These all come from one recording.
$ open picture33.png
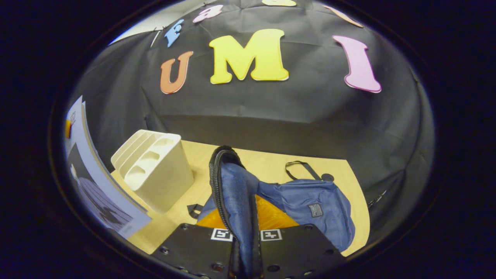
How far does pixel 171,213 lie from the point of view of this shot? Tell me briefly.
Approximately 26.4 cm.

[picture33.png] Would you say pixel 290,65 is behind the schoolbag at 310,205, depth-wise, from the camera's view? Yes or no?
Yes

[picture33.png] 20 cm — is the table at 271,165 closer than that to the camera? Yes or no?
No

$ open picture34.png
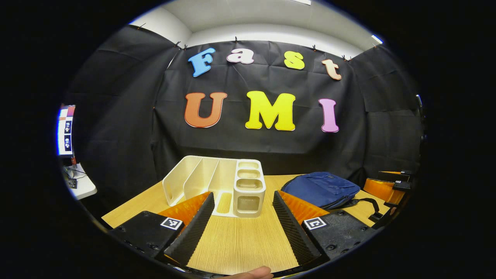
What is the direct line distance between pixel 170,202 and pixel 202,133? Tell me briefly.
~54.0 cm

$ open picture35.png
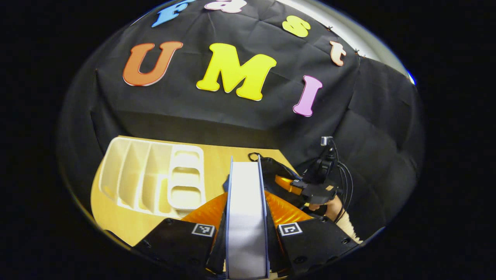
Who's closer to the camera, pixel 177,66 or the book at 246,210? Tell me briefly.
The book at 246,210 sits closer.

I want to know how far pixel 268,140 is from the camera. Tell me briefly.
Estimated at 85.2 cm.

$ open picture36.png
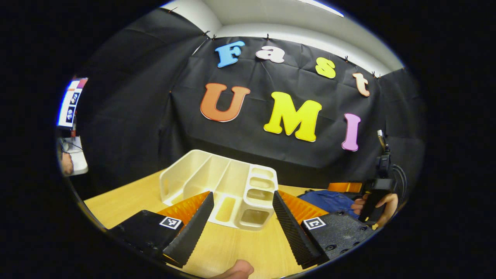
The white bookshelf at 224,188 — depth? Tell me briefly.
I'd say 49.4 cm.

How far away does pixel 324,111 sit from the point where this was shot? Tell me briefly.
Close to 71.1 cm.

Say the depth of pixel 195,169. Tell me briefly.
Around 49.6 cm.

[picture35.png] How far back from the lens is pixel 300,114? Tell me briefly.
74.9 cm, roughly.

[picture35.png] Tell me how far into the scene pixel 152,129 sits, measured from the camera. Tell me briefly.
Around 52.4 cm.

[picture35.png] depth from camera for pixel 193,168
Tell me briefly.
Approximately 36.8 cm.

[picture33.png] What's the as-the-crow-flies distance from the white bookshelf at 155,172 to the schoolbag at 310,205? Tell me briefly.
The distance is about 38.5 cm.

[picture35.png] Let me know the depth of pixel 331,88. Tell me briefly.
Depth: 63.9 cm.

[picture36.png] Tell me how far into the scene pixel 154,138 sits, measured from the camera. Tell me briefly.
Approximately 70.1 cm.

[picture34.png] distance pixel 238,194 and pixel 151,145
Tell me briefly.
Straight line: 82.2 cm.

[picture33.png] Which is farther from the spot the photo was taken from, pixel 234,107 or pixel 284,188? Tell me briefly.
Pixel 234,107 is more distant.

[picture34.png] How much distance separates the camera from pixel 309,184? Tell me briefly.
Close to 50.1 cm.

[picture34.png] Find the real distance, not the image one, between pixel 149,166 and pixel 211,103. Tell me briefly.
I get 71.9 cm.

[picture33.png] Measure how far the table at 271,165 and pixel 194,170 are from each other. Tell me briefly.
They're about 32.1 cm apart.

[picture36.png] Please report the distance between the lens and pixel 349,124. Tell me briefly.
That's 66.4 cm.

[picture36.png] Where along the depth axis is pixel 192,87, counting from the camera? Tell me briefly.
The depth is 73.9 cm.

